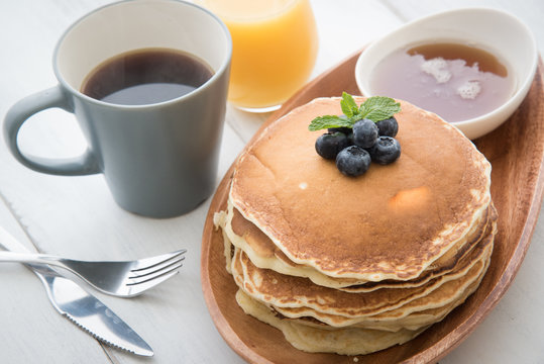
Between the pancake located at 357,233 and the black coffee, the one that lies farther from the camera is the black coffee.
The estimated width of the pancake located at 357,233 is 12.4 centimeters.
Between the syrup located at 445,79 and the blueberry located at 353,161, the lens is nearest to the blueberry.
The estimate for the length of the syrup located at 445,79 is 7.9 centimeters.
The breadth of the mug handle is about 4.4 centimeters.
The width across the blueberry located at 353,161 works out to 1.6 centimeters.
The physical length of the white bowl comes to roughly 9.6 centimeters.
